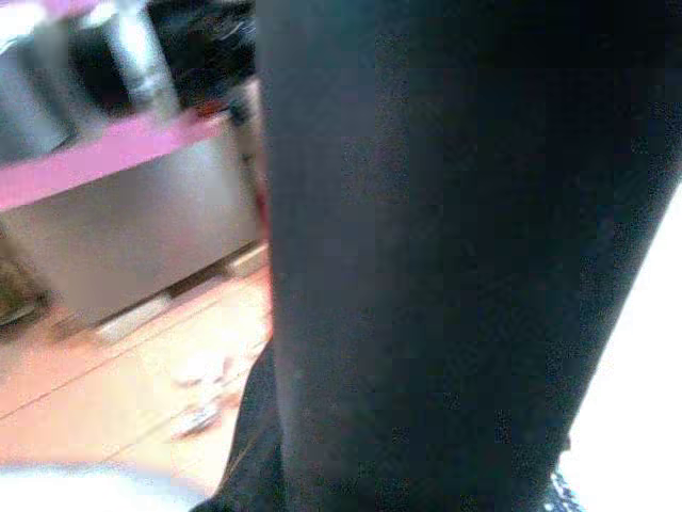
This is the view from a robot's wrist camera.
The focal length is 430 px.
Give me the depth of the point at (432,366). A rough figure will do. Reply in plain English. I'd say 7 cm.
Give me the depth of the point at (122,362). A rough figure will do. Reply in plain English. I'd say 114 cm.
Give me the depth of the point at (196,97). A rough figure will do. Reply in plain English. I'd say 21 cm.
Give me the depth of the point at (552,316). A rough figure will do. Reply in plain English. I'd say 6 cm.
Give me the depth of the point at (324,189). A rough figure will do. Reply in plain English. I'd say 7 cm.
Give me the depth of the point at (201,301). A rough figure will do. Reply in plain English. I'd say 127 cm.
